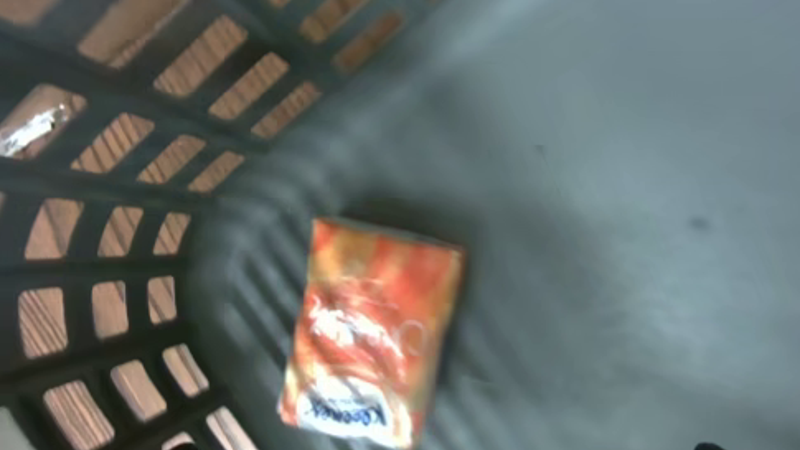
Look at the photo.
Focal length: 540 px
**What would you say the width of the small orange packet is in centimetres?**
4.8 cm

**The small orange packet, length end to end in centimetres?**
7.1 cm

**What's the z-distance of the small orange packet from the camera in centimetres?**
17.2 cm

